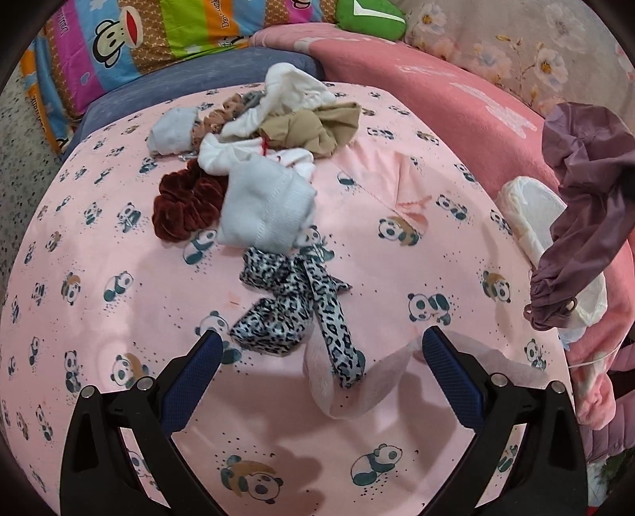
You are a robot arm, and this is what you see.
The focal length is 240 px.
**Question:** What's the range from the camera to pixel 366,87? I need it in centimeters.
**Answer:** Pixel 366,87 sits about 38.6 centimetres away.

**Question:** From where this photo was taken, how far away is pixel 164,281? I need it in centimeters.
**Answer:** It's about 14.7 centimetres away.

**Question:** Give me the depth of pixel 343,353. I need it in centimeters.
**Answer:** Looks like 12.9 centimetres.

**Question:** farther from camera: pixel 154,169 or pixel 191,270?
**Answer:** Probably pixel 154,169.

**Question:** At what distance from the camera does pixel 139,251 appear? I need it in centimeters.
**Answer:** It's roughly 15.6 centimetres from the lens.

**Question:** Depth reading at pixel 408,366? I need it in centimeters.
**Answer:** Estimated at 13.5 centimetres.

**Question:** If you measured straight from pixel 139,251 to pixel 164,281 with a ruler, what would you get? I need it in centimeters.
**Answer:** Roughly 4.3 centimetres.

